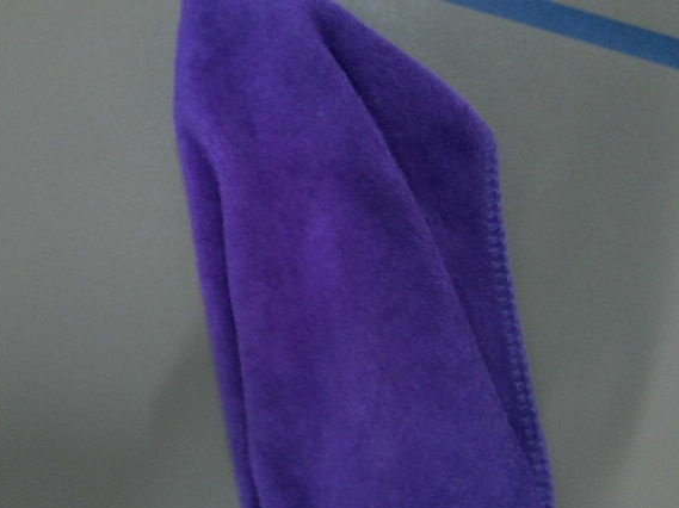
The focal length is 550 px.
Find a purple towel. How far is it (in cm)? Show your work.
Position in the image: (388, 447)
Endpoints: (208, 313), (508, 263)
Span in the image = √((508 - 208)² + (313 - 263)²) = 304 px
True span ≈ 10.0 cm
Distance from the camera = focal length · true span / span in the image = 550 · 10.0 / 304 = 18.1 cm
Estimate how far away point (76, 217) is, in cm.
18.7
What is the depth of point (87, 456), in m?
0.187
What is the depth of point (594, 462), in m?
0.187
